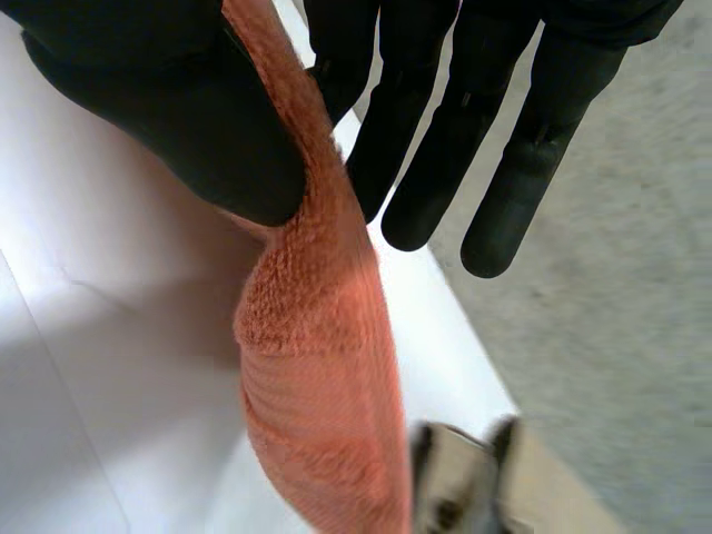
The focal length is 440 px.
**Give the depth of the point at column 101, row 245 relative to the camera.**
About 253 millimetres from the camera.

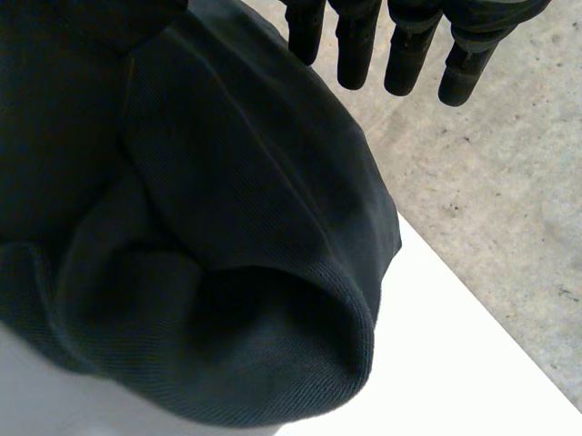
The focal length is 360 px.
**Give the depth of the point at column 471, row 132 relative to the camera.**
About 599 millimetres from the camera.

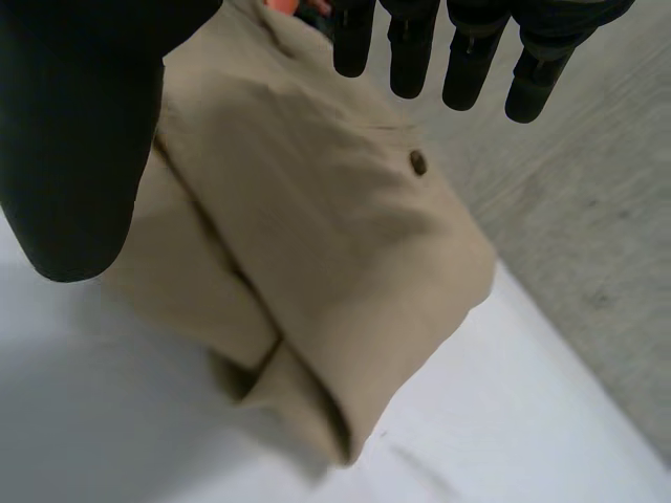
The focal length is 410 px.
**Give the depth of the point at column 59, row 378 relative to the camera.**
About 104 millimetres from the camera.

